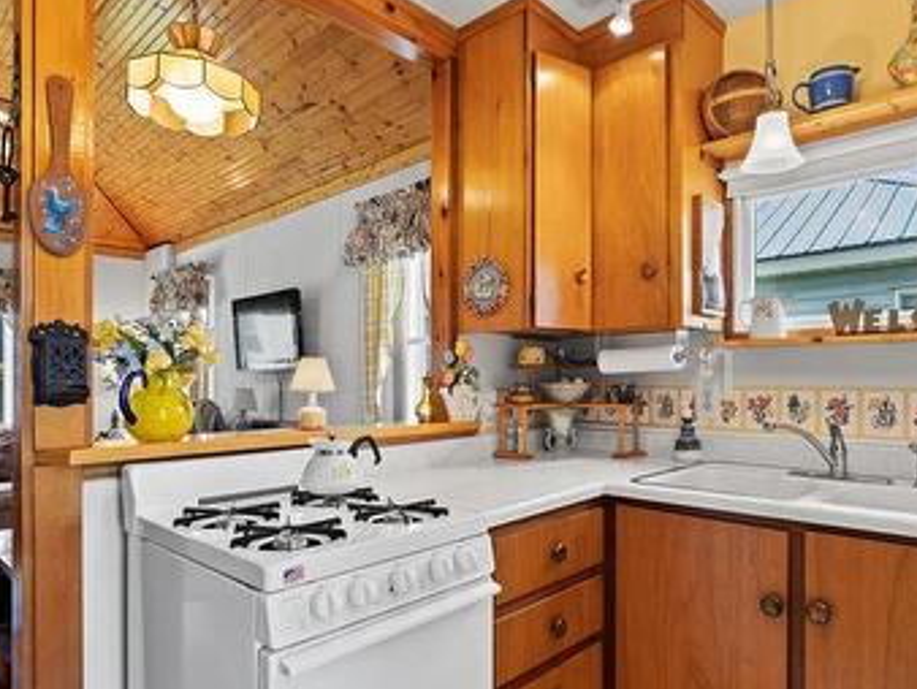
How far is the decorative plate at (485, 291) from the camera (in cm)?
218.9
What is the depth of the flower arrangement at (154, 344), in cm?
149.2
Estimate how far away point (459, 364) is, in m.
2.26
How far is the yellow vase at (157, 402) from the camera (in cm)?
147.7
